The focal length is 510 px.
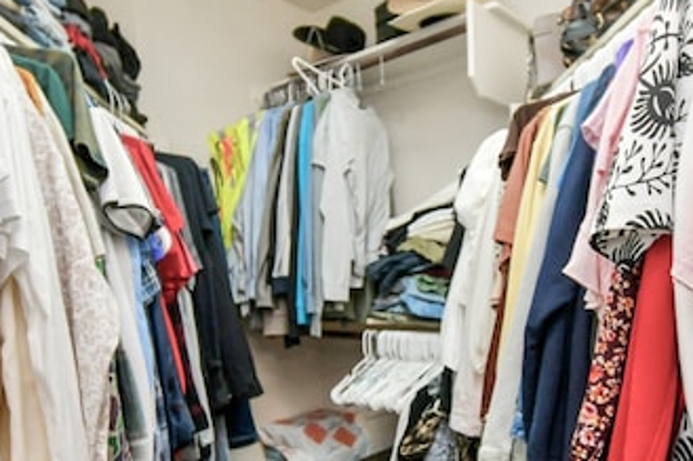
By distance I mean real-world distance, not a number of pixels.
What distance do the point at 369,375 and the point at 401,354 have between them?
122 mm

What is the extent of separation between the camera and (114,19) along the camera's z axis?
2.00m

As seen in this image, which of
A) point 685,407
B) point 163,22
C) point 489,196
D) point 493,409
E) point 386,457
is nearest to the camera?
point 685,407

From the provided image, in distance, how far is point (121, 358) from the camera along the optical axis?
901 millimetres

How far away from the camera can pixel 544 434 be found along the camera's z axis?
70cm

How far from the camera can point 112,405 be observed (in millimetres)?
824

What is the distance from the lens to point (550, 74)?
1439mm

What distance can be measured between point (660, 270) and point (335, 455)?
154cm

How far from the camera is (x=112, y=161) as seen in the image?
98cm

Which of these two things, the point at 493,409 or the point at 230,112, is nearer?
the point at 493,409

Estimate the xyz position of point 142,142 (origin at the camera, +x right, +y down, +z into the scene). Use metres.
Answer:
(-0.45, -0.19, 1.29)

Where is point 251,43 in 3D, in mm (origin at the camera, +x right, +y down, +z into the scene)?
(-357, -755, 2291)

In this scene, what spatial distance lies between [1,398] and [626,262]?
0.79 metres

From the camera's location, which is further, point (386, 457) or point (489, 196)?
point (386, 457)

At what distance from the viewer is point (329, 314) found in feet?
5.90

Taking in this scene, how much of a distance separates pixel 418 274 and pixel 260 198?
2.15 ft

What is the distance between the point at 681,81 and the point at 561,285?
303mm

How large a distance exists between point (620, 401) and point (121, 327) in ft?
2.60

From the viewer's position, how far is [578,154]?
29.7 inches

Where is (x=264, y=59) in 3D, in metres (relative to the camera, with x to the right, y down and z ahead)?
(-0.31, -0.70, 2.33)

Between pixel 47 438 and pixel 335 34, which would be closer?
pixel 47 438

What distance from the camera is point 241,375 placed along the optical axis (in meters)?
1.43

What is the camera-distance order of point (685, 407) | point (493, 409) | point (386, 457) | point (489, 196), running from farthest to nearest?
point (386, 457) → point (489, 196) → point (493, 409) → point (685, 407)
